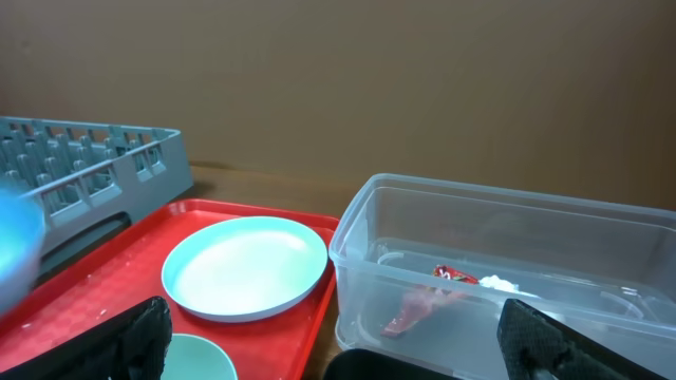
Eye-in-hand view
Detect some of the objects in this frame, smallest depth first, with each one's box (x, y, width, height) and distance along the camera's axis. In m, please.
- red plastic wrapper: [381, 265, 97, 73]; 0.254 m
- clear plastic container: [330, 174, 346, 205]; 0.366 m
- red plastic tray: [0, 200, 338, 180]; 0.397 m
- light green plate: [162, 216, 165, 107]; 0.400 m
- gray dish rack: [0, 117, 192, 139]; 0.427 m

